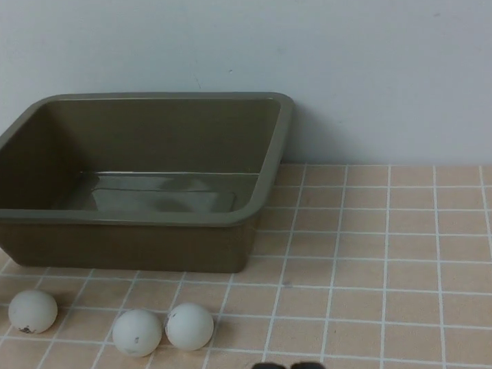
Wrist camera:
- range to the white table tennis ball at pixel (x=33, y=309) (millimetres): 545
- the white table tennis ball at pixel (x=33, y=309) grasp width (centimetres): 4
